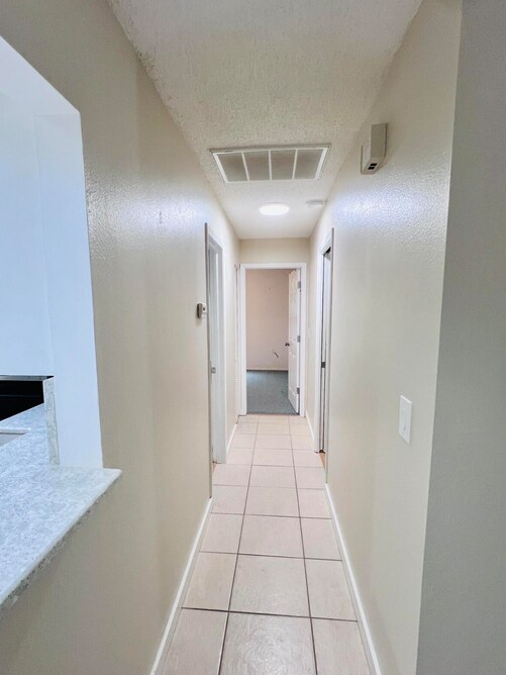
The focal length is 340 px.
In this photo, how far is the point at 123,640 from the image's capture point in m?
1.07

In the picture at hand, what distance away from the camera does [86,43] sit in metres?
0.94

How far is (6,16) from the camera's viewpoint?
678 millimetres

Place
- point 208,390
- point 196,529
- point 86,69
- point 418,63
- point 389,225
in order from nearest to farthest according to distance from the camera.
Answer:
point 86,69, point 418,63, point 389,225, point 196,529, point 208,390

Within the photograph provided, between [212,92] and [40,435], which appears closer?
[40,435]

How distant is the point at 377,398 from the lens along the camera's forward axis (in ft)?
4.79

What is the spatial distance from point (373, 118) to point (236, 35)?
74 cm

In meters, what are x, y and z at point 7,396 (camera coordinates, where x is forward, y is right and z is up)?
(2.02, -1.52, -0.37)

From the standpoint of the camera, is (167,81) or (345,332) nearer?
(167,81)

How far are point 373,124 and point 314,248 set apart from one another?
2544 mm

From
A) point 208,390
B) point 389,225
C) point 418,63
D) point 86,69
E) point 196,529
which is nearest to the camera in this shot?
point 86,69

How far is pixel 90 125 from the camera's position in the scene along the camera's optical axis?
94 centimetres

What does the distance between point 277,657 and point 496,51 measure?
87.2 inches

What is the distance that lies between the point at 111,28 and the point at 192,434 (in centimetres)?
182

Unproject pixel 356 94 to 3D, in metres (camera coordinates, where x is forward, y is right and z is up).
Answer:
(1.58, 0.46, 1.08)

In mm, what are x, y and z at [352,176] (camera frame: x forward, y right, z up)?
(2037, 579, 931)

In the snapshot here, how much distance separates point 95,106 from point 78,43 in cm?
13

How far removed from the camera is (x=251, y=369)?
26.1 ft

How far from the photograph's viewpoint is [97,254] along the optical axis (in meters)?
0.96

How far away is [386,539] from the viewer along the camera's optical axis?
129cm

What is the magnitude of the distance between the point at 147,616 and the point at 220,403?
2.08m

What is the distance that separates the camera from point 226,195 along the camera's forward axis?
9.54 feet

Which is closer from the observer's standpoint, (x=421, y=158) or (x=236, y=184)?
(x=421, y=158)
